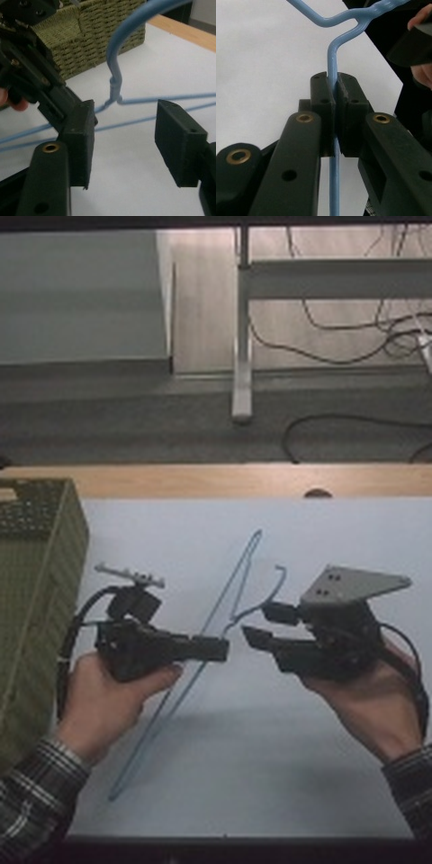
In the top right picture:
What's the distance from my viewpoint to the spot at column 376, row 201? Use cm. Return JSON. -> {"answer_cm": 7.1}
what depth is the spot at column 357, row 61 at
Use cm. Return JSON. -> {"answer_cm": 38.2}
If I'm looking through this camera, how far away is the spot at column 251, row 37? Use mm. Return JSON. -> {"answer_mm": 227}
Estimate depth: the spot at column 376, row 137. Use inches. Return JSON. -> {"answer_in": 2.7}
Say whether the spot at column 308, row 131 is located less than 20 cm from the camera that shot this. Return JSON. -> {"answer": true}
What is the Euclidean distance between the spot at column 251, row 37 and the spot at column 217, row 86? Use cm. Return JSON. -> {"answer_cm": 8.1}
